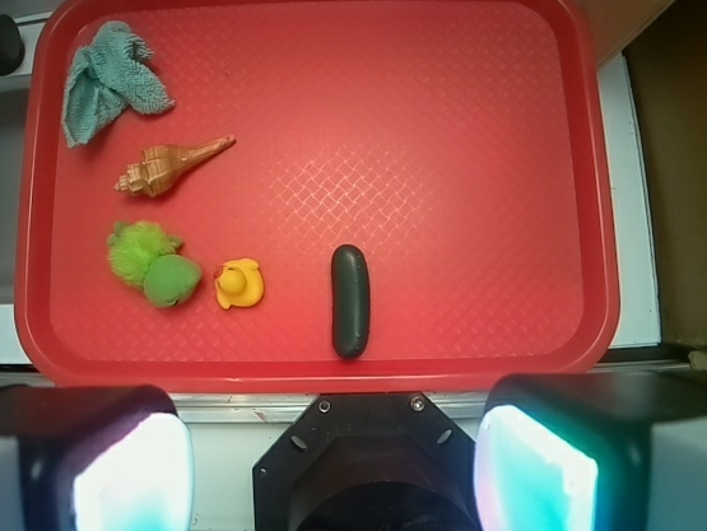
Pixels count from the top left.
Query: depth from camera for the green animal at (x=154, y=266)
A rough figure will do.
Result: 255 mm
Query: The green animal at (x=154, y=266) from pixel (x=394, y=43), distance? A rough figure will do.
Result: 235 mm
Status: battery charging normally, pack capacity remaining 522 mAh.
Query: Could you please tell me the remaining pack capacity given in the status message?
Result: 522 mAh
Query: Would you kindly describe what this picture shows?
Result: The picture shows a red tray holding a teal cloth, a brown spiral shell, a fuzzy green toy, a small yellow rubber duck and a dark green elongated object, with a gripper at the bottom edge.
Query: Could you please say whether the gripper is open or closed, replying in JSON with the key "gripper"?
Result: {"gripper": "open"}
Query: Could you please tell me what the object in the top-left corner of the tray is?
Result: It is a crumpled teal cloth.
